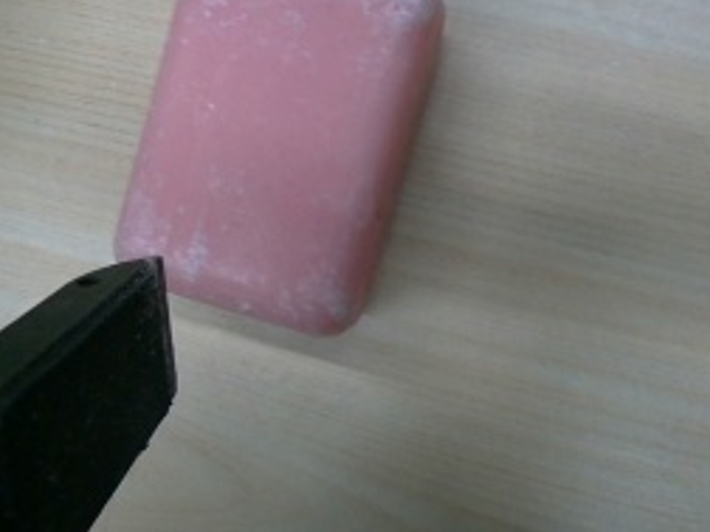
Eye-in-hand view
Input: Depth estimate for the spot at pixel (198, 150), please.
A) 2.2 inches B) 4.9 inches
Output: B)
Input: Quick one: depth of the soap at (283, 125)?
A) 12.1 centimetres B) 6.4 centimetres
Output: A)
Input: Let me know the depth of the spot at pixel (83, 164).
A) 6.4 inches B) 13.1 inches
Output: A)
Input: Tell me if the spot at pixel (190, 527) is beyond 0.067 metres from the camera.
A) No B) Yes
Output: B)
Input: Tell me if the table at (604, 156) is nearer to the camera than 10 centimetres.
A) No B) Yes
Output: A)
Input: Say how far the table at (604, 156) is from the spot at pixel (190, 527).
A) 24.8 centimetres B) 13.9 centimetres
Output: B)
